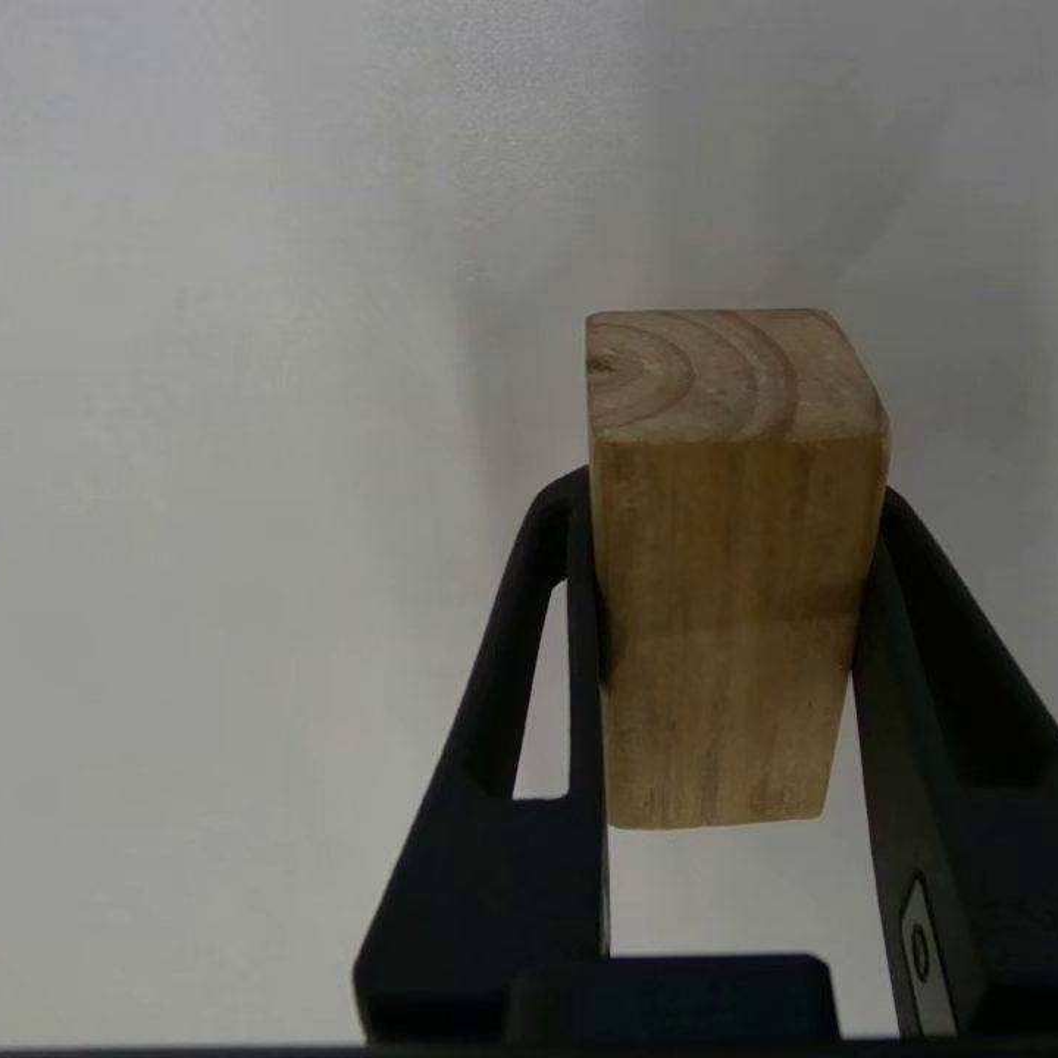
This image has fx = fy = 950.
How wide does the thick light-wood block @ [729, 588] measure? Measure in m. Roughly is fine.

~0.03 m

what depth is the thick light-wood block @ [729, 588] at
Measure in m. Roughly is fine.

~0.10 m

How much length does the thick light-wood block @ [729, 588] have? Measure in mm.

~63 mm

